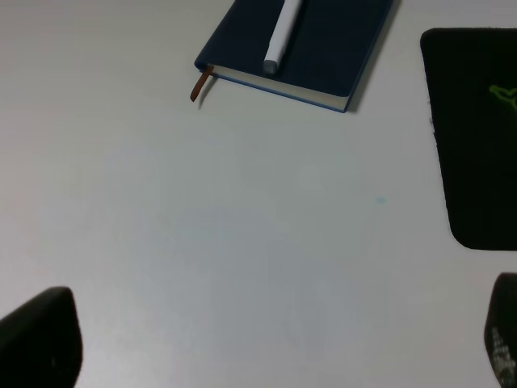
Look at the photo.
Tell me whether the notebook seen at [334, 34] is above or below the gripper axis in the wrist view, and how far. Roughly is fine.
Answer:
Moving 3 centimetres up aligns it.
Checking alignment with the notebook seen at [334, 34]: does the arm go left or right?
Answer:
Pretty sure it's right.
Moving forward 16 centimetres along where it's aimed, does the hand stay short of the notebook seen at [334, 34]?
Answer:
yep
